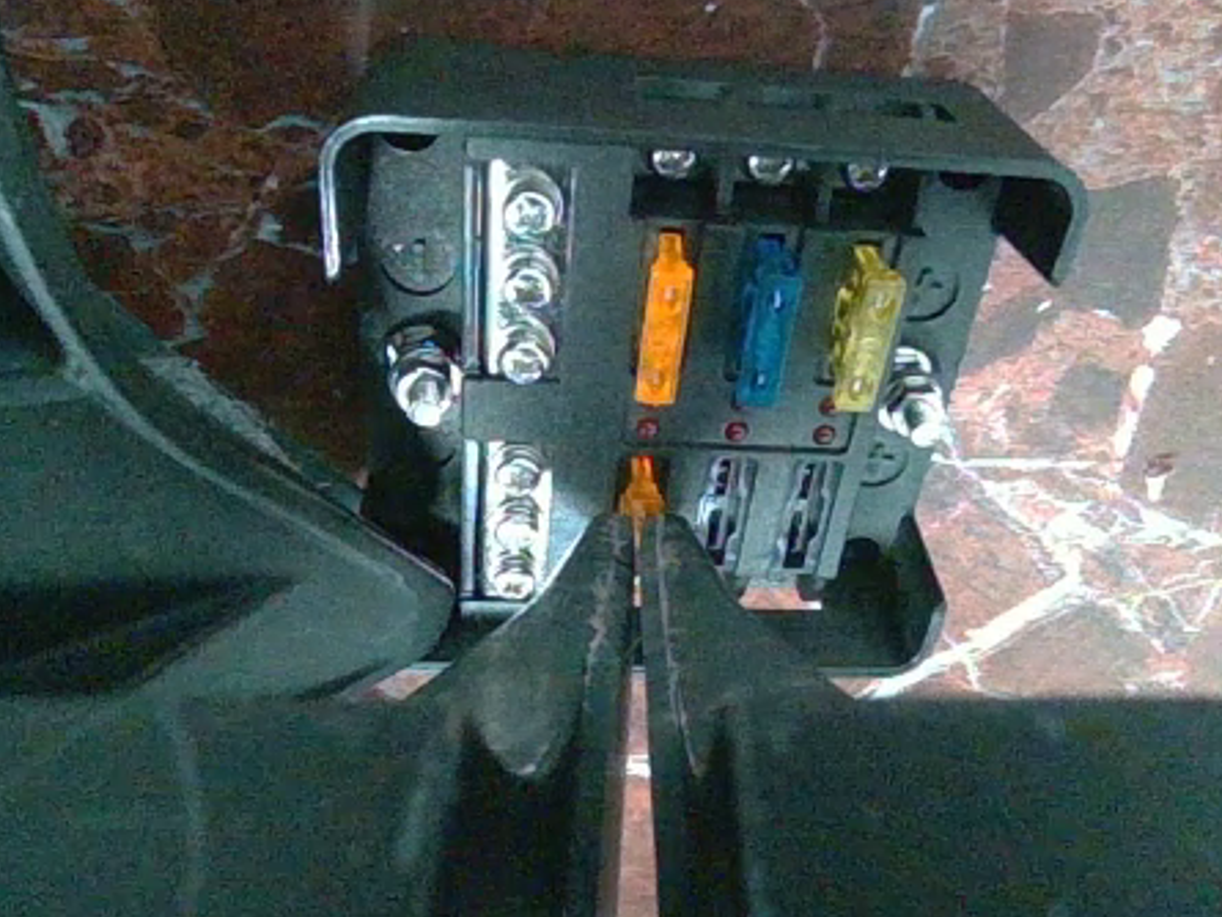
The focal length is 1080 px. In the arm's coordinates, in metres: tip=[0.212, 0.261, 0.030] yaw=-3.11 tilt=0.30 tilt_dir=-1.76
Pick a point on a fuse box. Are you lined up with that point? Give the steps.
Fuse box: pixel (707, 273)
Spot straight below the gripper: (596, 406)
Error right in the picture ≈ 0.013 m
Error up in the picture ≈ 0.037 m
Picture right, in the arm's axes = (cos(yaw), sin(yaw)) = (cos(-3.11), sin(-3.11)) = (-1.000, -0.032)
Picture up, in the arm's axes = (-sin(yaw), cos(yaw)) = (0.032, -1.000)
Move = error right × picture right + error up × picture up = 0.013 × (-1.000, -0.032) + 0.037 × (0.032, -1.000) = (-0.012, -0.037) m
Target = tip + move = (0.212, 0.261) + (-0.012, -0.037) = (0.200, 0.224) m
Distance to move = √((-0.012)² + (-0.037)²) = 0.039 m
Lined up (within 0.02 m)? 0.039 ≥ 0.02, so no
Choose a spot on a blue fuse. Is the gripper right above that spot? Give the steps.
Blue fuse: pixel (767, 295)
Spot straight below the gripper: (596, 406)
Error right in the picture ≈ 0.020 m
Error up in the picture ≈ 0.036 m
Picture right, in the arm's axes = (cos(yaw), sin(yaw)) = (cos(-3.11), sin(-3.11)) = (-1.000, -0.032)
Picture up, in the arm's axes = (-sin(yaw), cos(yaw)) = (0.032, -1.000)
Move = error right × picture right + error up × picture up = 0.020 × (-1.000, -0.032) + 0.036 × (0.032, -1.000) = (-0.019, -0.037) m
Target = tip + move = (0.212, 0.261) + (-0.019, -0.037) = (0.193, 0.224) m
Distance to move = √((-0.019)² + (-0.037)²) = 0.042 m
Lined up (within 0.02 m)? 0.042 ≥ 0.02, so no
